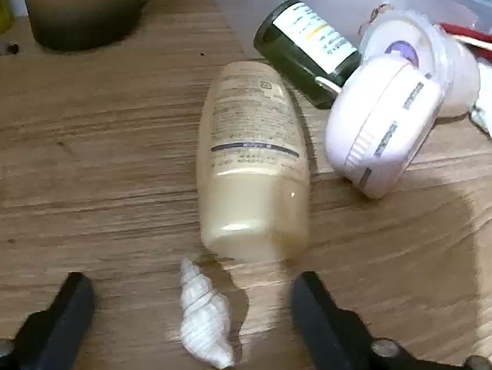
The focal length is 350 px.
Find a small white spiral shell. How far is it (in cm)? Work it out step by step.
Position in the image: (204, 322)
Edge pixels: (182, 316), (230, 310)
Size in the image = √((230 - 182)² + (316 - 310)²) = 48 px
True size ≈ 1.6 cm
Depth = focal length · true size / size in the image = 350 · 1.6 / 48 = 11.7 cm
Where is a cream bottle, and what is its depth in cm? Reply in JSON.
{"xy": [254, 160], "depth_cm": 13.0}
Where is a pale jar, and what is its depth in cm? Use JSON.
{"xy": [436, 59], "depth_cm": 14.1}
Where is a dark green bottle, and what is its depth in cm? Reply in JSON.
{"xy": [302, 46], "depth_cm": 16.6}
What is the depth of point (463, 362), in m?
0.100
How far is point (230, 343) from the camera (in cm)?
11.4
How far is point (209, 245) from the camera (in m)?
0.123
